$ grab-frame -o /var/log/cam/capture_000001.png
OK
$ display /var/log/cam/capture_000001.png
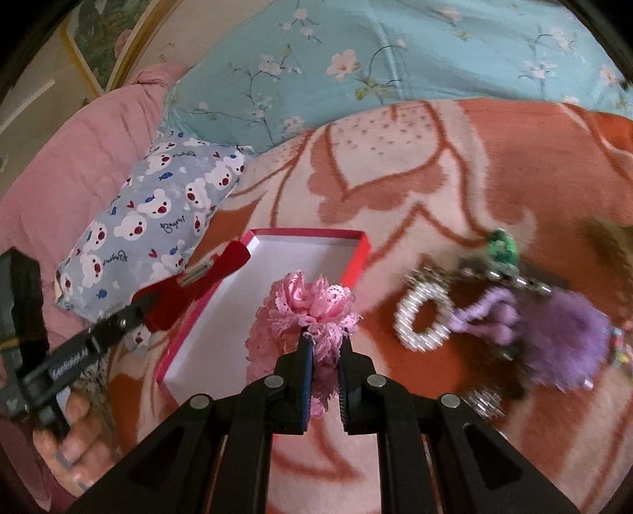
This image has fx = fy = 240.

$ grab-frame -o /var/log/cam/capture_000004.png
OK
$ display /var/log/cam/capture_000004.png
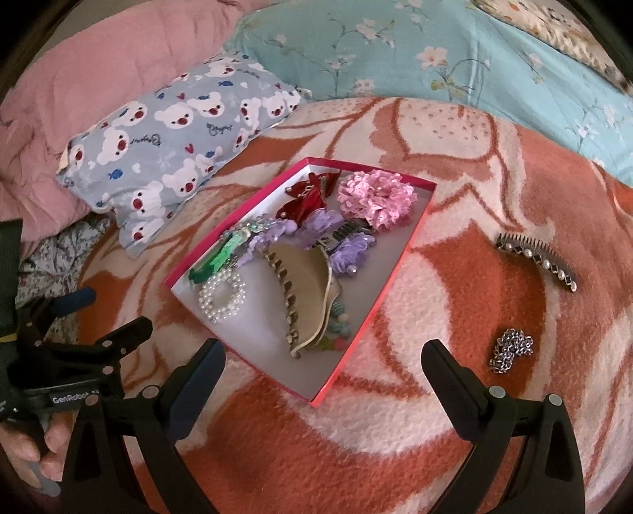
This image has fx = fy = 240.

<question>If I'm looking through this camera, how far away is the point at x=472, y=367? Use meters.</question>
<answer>0.17 m</answer>
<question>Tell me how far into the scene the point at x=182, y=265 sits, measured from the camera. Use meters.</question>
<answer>0.26 m</answer>
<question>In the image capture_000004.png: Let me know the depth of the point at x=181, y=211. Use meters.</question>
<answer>0.39 m</answer>
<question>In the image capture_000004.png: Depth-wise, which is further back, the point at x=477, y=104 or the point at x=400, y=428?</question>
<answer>the point at x=477, y=104</answer>
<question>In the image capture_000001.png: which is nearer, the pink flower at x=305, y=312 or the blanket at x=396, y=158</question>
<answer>the pink flower</answer>
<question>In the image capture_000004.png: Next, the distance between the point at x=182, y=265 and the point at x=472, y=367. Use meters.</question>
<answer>0.32 m</answer>
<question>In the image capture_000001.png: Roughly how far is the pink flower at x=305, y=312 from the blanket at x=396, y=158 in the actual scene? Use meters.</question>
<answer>0.32 m</answer>
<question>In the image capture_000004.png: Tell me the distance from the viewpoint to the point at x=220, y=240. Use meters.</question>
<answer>0.29 m</answer>
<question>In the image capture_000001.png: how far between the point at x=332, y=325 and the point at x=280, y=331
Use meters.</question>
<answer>0.03 m</answer>
